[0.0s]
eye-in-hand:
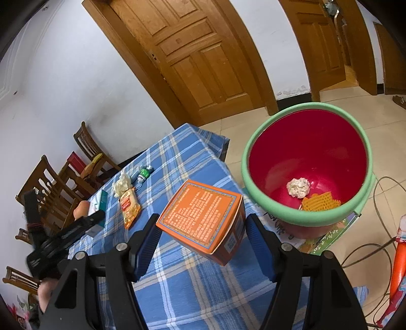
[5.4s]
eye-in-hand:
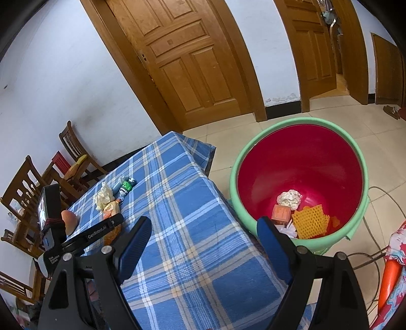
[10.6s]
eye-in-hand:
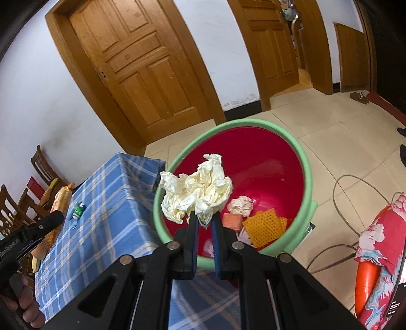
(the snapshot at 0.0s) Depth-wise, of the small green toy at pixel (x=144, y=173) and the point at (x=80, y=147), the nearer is the small green toy at pixel (x=144, y=173).
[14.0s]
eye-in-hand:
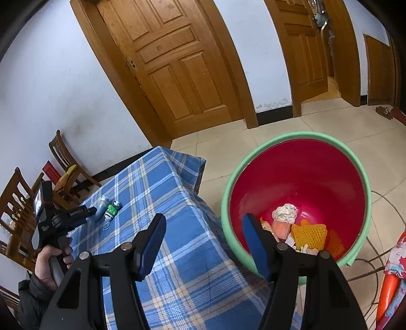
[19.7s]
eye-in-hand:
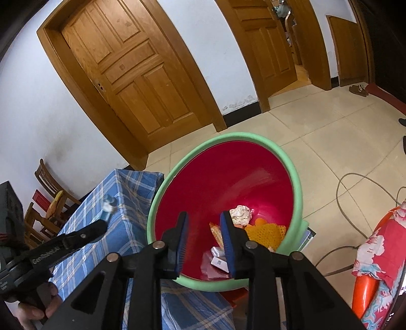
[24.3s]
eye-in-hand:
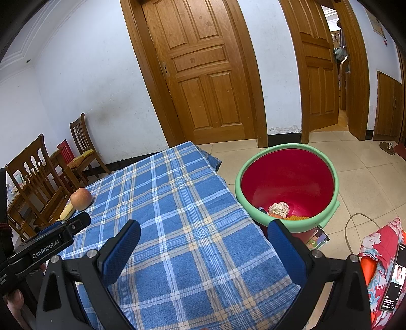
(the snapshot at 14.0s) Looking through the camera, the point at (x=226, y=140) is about 128.4 cm away.
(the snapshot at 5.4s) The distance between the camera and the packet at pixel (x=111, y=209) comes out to 26.9 cm.
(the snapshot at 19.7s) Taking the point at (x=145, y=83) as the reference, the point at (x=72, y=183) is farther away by 29.7 cm.
